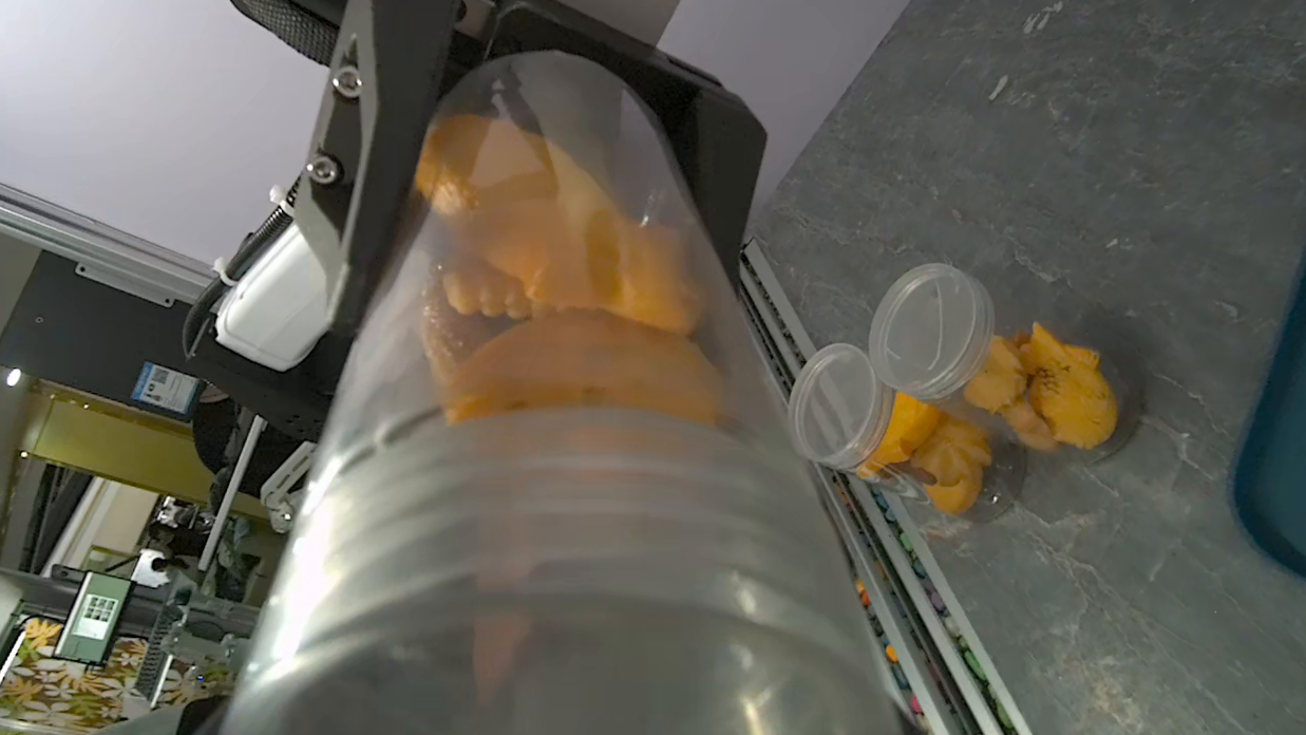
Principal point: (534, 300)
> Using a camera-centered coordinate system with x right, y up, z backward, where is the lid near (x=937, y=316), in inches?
(7.5, -0.6, -13.8)
